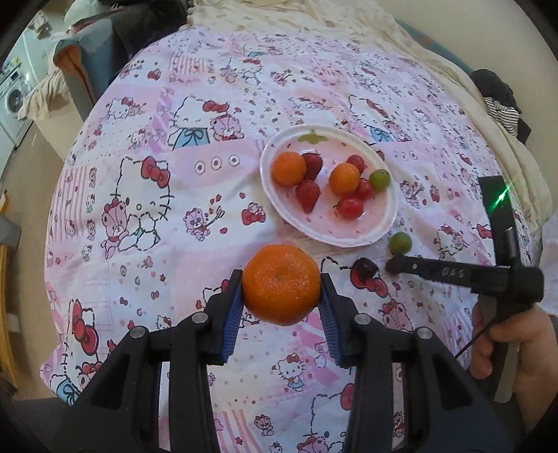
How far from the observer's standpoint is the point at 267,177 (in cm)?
25.3

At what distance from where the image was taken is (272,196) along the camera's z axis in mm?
242

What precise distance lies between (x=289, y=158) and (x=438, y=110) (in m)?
0.61

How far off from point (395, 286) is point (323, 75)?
1.524 feet

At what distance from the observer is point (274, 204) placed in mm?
236

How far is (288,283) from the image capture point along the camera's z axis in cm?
9.6

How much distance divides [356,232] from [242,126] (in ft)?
0.71

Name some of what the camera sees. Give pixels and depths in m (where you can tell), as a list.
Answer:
- white plate (383, 226): 0.257 m
- chair (104, 45)
- Hello Kitty cloth (157, 181): 0.229 m
- green grape (400, 243): 0.250 m
- orange mandarin (280, 284): 0.096 m
- washing machine (14, 97)

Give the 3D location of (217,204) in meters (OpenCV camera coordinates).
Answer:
(-0.073, -0.022, 0.244)

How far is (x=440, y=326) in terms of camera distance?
197 mm

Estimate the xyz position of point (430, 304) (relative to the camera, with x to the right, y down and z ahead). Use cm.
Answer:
(19.7, 10.6, 21.8)

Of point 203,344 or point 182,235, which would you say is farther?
point 182,235

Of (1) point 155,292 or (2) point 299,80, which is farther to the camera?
(2) point 299,80

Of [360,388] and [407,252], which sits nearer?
[360,388]

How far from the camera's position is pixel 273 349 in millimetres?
183

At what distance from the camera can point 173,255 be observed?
7.70 inches

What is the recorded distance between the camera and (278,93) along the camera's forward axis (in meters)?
0.35

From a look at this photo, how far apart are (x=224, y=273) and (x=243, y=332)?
0.06 m
